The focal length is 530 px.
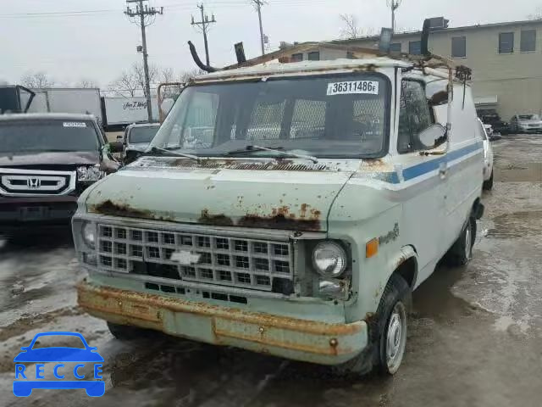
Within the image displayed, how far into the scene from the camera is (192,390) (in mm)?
3725

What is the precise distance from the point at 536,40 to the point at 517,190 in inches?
1213

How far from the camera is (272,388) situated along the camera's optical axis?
372 cm

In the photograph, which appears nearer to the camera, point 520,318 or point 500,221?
point 520,318

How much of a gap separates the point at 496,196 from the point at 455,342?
8464mm

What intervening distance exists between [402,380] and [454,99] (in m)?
2.96

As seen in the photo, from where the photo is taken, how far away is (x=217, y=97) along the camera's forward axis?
4.59 m

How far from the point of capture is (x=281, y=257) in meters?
3.09

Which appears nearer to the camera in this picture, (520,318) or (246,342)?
(246,342)

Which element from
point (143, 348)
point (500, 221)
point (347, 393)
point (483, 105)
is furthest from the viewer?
point (483, 105)

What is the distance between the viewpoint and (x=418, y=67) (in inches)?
164

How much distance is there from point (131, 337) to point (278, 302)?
197cm

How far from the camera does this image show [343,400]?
355cm

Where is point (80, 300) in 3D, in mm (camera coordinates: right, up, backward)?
(-1384, -706, -3824)

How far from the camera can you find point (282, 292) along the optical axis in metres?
3.19

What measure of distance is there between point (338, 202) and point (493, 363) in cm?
208

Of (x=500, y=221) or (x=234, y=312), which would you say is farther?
(x=500, y=221)

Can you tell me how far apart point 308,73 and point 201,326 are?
7.06 ft

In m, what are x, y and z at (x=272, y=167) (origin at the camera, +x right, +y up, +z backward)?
(0.01, 0.25, -3.70)

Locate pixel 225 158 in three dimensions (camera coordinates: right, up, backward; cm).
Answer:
(-35, 35, -405)

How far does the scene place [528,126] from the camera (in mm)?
35562

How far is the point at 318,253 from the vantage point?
3088 millimetres

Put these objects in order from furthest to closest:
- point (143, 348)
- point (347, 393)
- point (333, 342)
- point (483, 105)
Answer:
point (483, 105)
point (143, 348)
point (347, 393)
point (333, 342)
